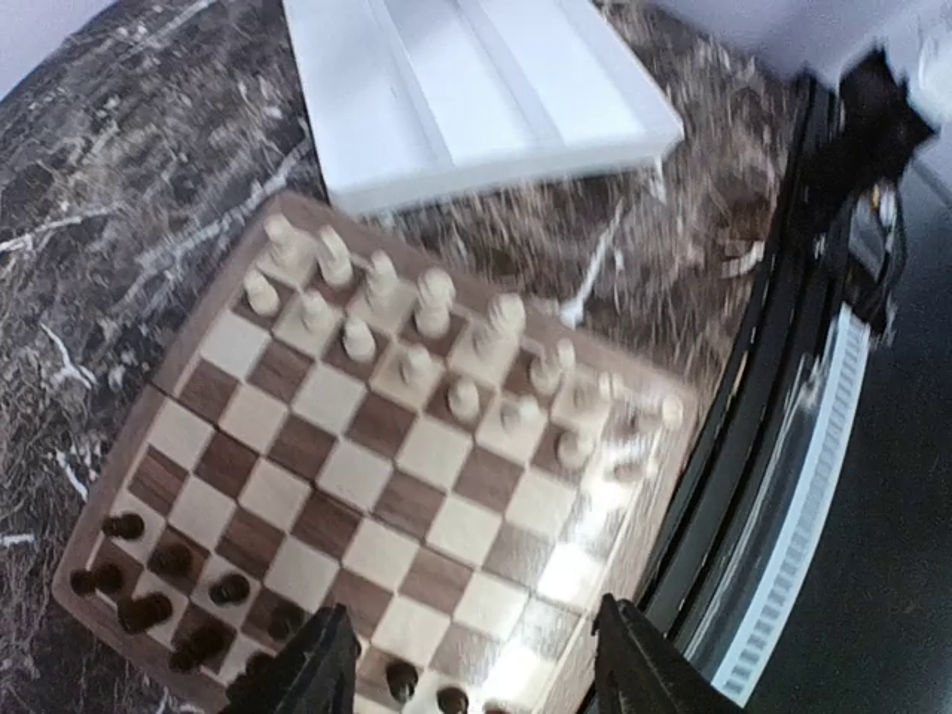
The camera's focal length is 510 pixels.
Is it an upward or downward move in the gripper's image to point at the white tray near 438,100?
up
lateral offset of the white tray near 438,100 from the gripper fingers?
left 24 mm
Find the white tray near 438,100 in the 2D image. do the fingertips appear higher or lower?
lower
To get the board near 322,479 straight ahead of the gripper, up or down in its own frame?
down
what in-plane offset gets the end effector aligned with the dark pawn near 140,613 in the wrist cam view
left 154 mm; down 98 mm
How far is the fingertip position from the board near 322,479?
168 mm
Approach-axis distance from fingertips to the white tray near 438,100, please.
342 mm
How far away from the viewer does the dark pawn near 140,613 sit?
186 mm
